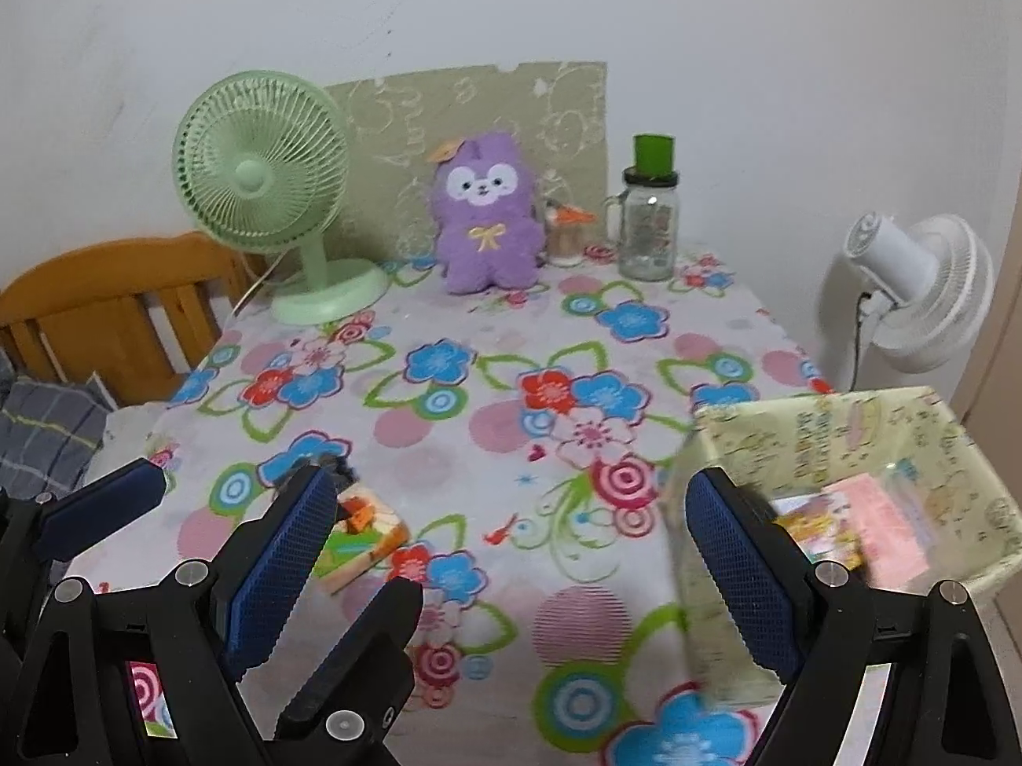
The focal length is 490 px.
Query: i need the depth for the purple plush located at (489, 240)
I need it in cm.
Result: 60.1 cm
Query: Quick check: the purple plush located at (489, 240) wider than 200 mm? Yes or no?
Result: no
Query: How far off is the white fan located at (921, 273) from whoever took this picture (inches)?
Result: 22.3 in
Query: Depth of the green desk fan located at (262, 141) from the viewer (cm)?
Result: 43.0 cm
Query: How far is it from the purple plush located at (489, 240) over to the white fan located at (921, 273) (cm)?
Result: 69.3 cm
